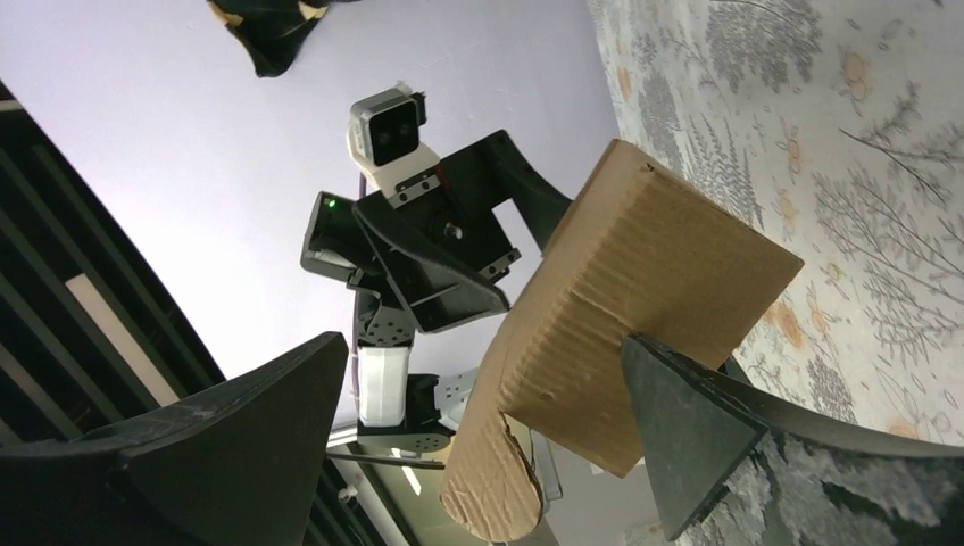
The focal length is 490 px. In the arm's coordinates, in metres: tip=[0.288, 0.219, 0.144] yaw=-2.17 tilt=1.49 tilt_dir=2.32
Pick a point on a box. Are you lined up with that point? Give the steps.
Box: at (657, 267)
Spot straight below the gripper: (758, 265)
Gap right in the picture ≈ -0.003 m
Gap up in the picture ≈ -0.008 m
Picture right, in the arm's axes = (cos(yaw), sin(yaw)) = (cos(-2.17), sin(-2.17)) = (-0.564, -0.826)
Picture up, in the arm's axes = (-sin(yaw), cos(yaw)) = (0.826, -0.564)
Move = gap right · picture right + gap up · picture up = -0.003 · (-0.564, -0.826) + (-0.008) · (0.826, -0.564) = (-0.005, 0.007) m
New position = tip + move = (0.288, 0.219) + (-0.005, 0.007) = (0.283, 0.226) m
Distance to move = √((-0.005)² + 0.007²) = 0.009 m
Lined up (within 0.02 m)? 0.009 < 0.02, so yes
